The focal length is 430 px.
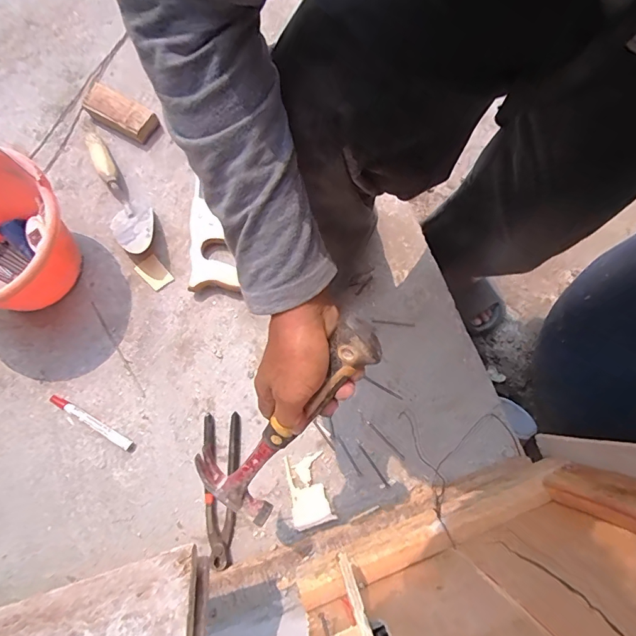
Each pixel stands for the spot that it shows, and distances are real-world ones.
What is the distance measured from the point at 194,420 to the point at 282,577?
26.8 centimetres

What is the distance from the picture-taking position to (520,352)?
3.559 feet

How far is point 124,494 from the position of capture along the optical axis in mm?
678

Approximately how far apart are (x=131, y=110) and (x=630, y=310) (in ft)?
2.96

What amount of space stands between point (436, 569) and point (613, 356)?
407 millimetres

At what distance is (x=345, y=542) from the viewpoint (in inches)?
24.35

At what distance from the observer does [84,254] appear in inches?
30.05

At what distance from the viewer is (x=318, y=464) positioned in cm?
68.6

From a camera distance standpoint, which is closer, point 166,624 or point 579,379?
point 166,624

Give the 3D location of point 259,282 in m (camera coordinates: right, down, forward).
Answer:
(-0.044, -0.026, 0.318)

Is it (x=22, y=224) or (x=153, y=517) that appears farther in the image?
(x=22, y=224)

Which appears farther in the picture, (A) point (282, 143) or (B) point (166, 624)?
(B) point (166, 624)

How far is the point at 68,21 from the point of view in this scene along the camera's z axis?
87.7 cm

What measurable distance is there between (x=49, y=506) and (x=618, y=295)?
956 mm

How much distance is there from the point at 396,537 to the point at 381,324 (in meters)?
0.33

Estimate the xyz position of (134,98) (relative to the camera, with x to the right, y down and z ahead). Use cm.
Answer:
(-35.0, -41.8, 81.8)

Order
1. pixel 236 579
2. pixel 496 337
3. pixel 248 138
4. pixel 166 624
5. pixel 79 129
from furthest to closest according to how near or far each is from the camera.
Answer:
pixel 496 337 > pixel 79 129 > pixel 236 579 > pixel 166 624 > pixel 248 138

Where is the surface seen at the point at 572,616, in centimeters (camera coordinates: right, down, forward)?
(21.5, 25.3, 36.3)

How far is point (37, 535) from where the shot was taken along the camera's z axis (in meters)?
0.67

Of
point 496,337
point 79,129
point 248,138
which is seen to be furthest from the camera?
point 496,337

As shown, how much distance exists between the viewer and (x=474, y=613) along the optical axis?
41.1cm

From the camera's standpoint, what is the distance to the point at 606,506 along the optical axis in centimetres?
47.2

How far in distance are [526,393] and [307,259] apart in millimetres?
943
